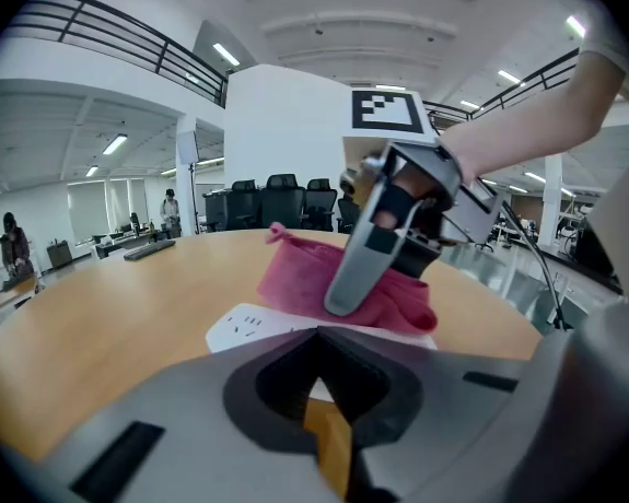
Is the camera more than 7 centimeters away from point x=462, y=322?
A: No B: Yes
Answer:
B
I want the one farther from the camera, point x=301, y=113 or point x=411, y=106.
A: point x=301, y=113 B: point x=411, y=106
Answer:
A
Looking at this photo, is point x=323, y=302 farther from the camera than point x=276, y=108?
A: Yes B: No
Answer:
B
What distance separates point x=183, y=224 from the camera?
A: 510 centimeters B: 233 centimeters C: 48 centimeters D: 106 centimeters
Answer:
B
